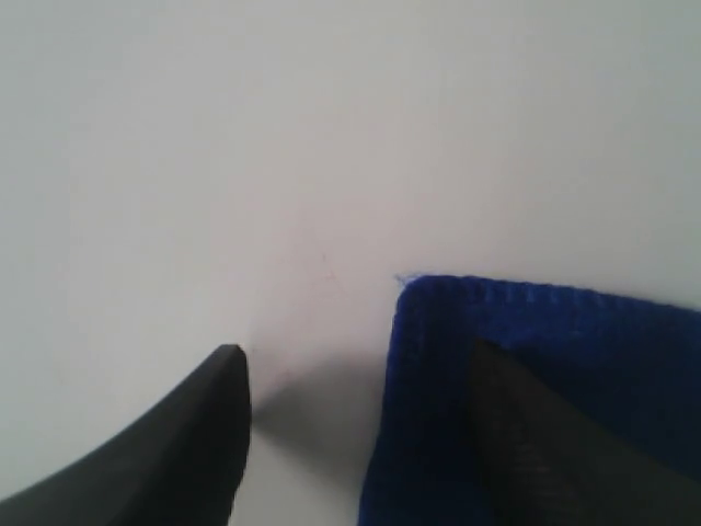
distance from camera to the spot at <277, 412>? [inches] I'd say 5.4 in.
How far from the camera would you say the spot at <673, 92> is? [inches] Depth: 6.2 in.
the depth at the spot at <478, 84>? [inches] Around 6.3 in.
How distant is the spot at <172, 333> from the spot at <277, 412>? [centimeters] roughly 3.5 cm
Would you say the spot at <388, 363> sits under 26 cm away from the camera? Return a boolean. True
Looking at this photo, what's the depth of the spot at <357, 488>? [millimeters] About 133 mm from the camera.
